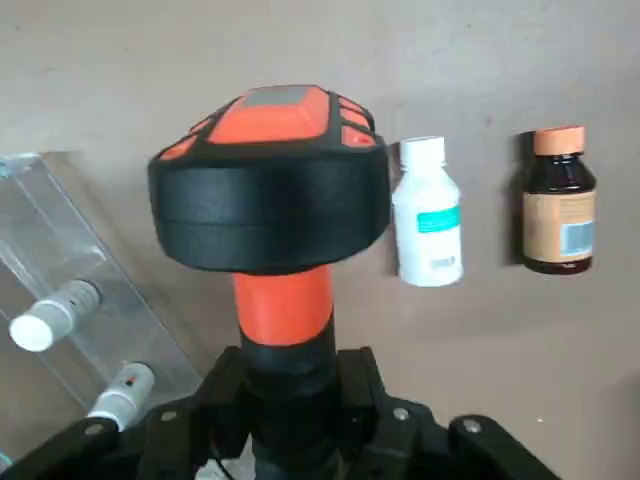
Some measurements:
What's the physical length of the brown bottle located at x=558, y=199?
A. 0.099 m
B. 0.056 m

A

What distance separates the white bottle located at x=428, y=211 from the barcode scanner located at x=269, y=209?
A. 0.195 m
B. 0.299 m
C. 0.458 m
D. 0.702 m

A

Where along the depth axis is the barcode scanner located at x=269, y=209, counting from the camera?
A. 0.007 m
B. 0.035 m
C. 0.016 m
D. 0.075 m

D

